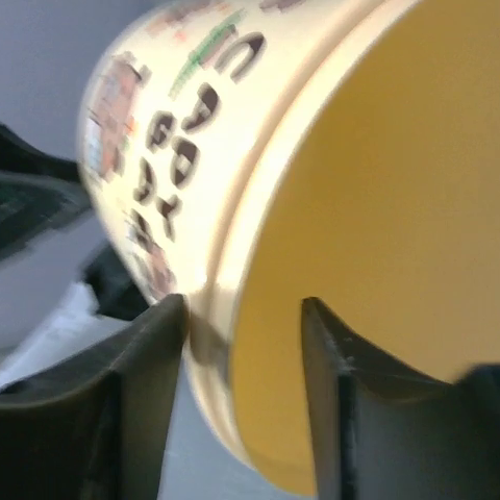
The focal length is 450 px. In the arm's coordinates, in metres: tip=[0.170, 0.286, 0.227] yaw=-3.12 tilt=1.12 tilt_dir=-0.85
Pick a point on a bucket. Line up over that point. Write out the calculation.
Bucket: at (349, 151)
Spot straight below the gripper: (243, 304)
Error right in the picture ≈ 0.030 m
Error up in the picture ≈ 0.048 m
Picture right, in the arm's axes = (cos(yaw), sin(yaw)) = (cos(-3.12), sin(-3.12)) = (-1.000, -0.022)
Picture up, in the arm's axes = (-sin(yaw), cos(yaw)) = (0.022, -1.000)
Move = error right × picture right + error up × picture up = 0.030 × (-1.000, -0.022) + 0.048 × (0.022, -1.000) = (-0.029, -0.049) m
New position = tip + move = (0.170, 0.286) + (-0.029, -0.049) = (0.141, 0.237) m
Length of the move = √((-0.029)² + (-0.049)²) = 0.057 m
Lined up already (within 0.02 m)? 0.057 ≥ 0.02, so no
